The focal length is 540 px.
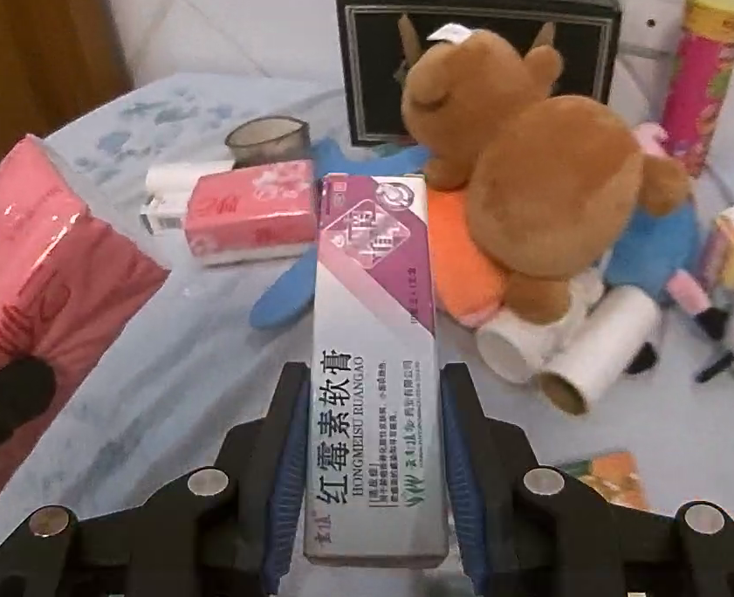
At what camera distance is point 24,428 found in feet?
0.476

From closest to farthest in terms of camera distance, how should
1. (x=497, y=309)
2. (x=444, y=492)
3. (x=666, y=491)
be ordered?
(x=444, y=492)
(x=666, y=491)
(x=497, y=309)

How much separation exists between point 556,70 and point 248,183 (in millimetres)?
277

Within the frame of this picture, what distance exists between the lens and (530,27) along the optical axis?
1.440 feet

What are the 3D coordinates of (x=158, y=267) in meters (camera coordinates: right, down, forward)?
(-0.064, -0.008, 0.157)

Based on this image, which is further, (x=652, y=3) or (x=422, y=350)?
(x=652, y=3)

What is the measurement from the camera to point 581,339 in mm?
348

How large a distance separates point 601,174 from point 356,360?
0.755 feet

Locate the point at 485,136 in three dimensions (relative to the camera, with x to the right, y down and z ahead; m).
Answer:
(0.073, -0.099, 0.316)

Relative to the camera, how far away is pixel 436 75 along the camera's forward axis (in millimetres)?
306

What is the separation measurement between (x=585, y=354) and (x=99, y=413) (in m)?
0.360

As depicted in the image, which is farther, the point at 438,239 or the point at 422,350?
the point at 438,239

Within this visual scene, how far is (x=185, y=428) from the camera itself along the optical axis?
1.219 ft

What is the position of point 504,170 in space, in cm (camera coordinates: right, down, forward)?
(8.1, -7.5, 30.6)

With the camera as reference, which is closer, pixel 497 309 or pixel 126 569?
pixel 126 569

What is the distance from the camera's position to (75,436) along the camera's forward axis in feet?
1.206

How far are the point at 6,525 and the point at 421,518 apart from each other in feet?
1.211

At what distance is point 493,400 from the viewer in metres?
0.370

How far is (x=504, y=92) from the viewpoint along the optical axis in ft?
1.015

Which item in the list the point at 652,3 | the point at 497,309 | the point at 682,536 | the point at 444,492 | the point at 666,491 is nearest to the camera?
the point at 682,536

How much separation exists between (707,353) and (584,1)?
339 mm

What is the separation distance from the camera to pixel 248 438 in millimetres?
98

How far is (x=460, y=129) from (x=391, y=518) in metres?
0.262
